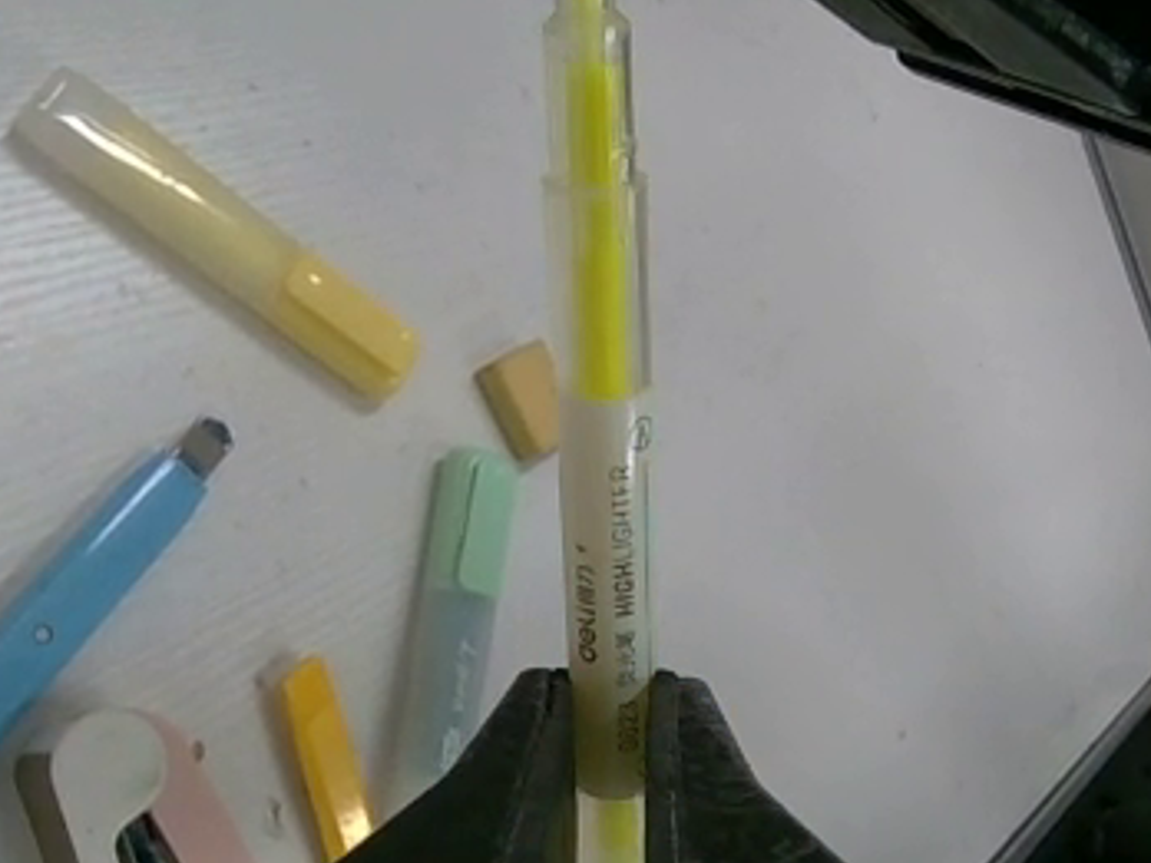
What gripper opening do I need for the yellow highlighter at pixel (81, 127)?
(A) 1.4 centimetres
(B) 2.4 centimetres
(B) 2.4 centimetres
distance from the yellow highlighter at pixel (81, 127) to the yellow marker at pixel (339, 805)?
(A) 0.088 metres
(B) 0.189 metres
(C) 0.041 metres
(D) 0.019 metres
(B) 0.189 metres
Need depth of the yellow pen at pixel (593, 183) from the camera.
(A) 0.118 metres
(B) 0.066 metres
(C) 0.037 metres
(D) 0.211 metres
(A) 0.118 metres
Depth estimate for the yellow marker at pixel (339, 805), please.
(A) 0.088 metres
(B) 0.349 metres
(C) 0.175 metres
(B) 0.349 metres
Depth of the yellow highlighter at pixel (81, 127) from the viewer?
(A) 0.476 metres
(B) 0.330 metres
(B) 0.330 metres
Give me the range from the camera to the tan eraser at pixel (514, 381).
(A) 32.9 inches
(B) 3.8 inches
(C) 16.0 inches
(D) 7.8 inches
(C) 16.0 inches
